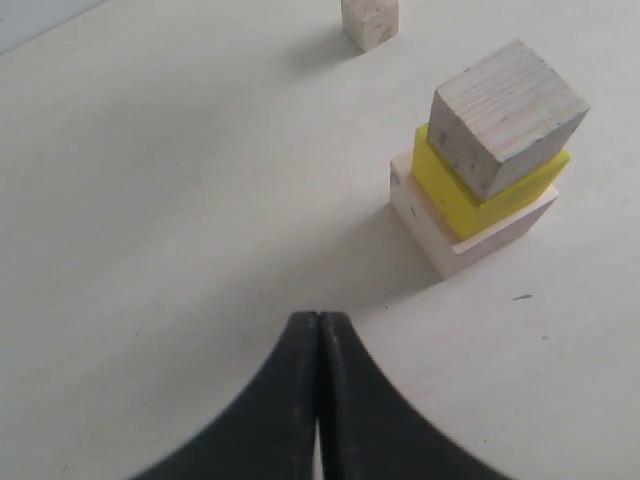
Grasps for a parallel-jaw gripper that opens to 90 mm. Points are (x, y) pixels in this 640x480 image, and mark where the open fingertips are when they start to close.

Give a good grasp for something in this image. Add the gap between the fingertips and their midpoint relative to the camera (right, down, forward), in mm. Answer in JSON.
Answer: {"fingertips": [[425, 95], [592, 139]], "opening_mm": 87, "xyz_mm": [98, -53, 261]}

